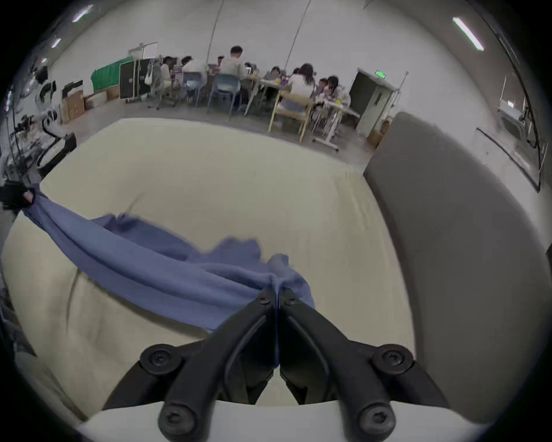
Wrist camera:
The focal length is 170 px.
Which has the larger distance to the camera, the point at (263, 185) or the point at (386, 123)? the point at (386, 123)
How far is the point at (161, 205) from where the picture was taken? approx. 0.427 m
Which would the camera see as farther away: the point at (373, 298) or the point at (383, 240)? the point at (383, 240)
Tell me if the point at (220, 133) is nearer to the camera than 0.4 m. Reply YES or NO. NO
